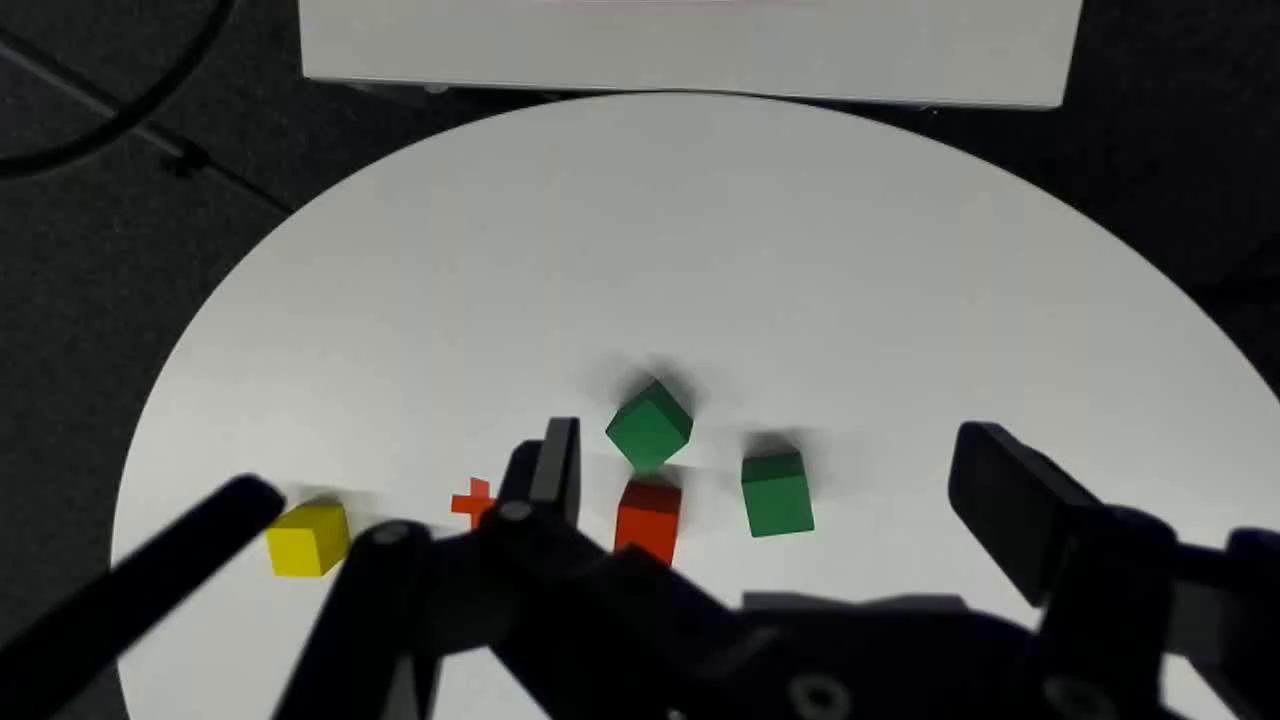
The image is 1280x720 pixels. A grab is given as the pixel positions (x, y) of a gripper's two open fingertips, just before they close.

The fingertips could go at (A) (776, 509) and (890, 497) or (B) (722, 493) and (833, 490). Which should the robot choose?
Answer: B

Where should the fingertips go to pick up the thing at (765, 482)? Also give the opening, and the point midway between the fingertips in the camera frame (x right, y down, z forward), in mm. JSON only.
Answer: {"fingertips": [[734, 496], [820, 484]], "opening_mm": 70, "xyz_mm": [121, 108, 563]}

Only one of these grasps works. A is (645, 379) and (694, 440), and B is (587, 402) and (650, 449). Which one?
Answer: A

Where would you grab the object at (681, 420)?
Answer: [[619, 393], [685, 455]]

